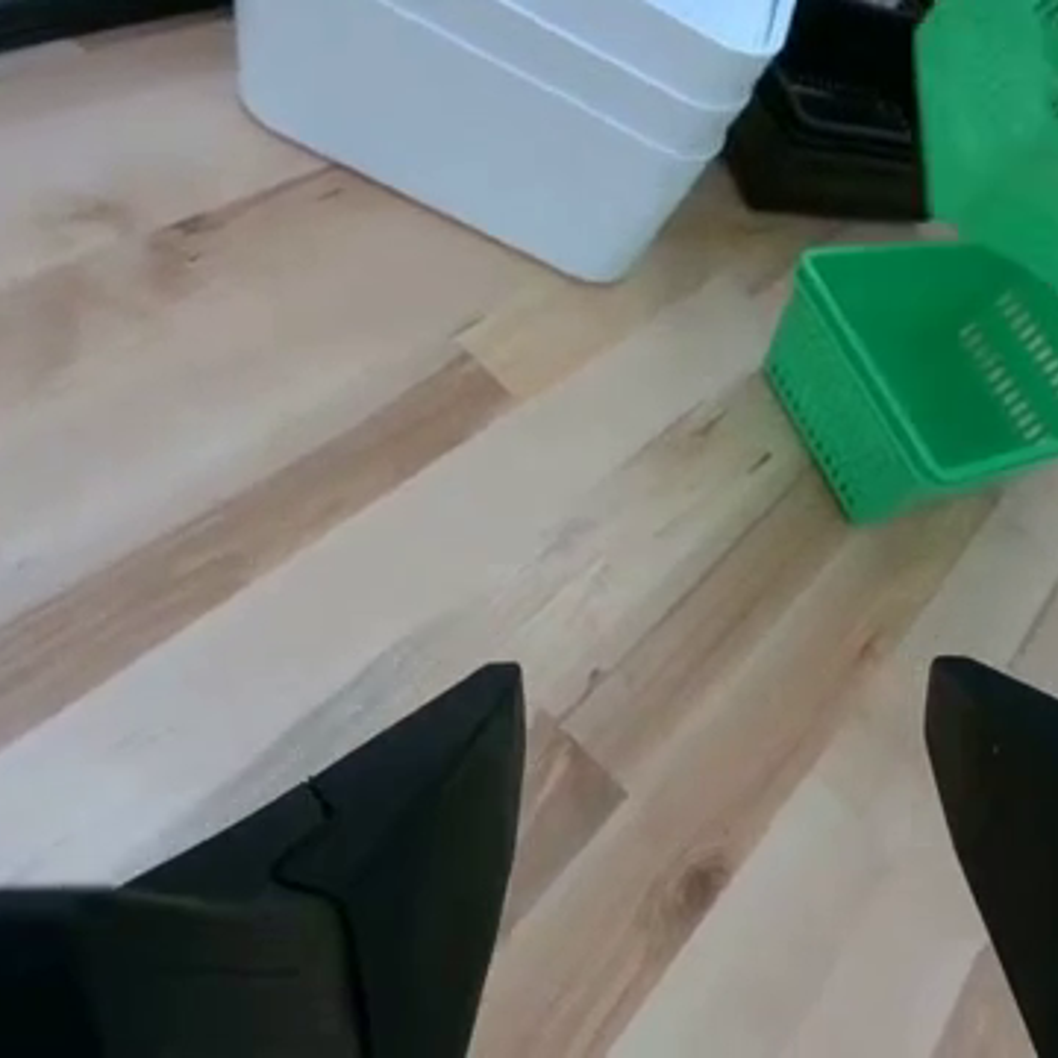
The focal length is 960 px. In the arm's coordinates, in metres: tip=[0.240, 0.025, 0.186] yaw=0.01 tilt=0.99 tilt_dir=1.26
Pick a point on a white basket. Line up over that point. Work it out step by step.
White basket: at (371, 86)
Where the gripper would land: (370, 958)
Error right in the image ≈ -0.055 m
Error up in the image ≈ 0.295 m
Image right, in the arm's axes = (cos(yaw), sin(yaw)) = (cos(0.01), sin(0.01)) = (1.000, 0.010)
Image up, in the arm's axes = (-sin(yaw), cos(yaw)) = (-0.010, 1.000)
Move = error right × image right + error up × image up = -0.055 × (1.000, 0.010) + 0.295 × (-0.010, 1.000) = (-0.058, 0.294) m
New position = tip + move = (0.240, 0.025) + (-0.058, 0.294) = (0.182, 0.319) m
Length of the move = √((-0.058)² + 0.294²) = 0.300 m
Lined up already (within 0.02 m)? 0.300 ≥ 0.02, so no
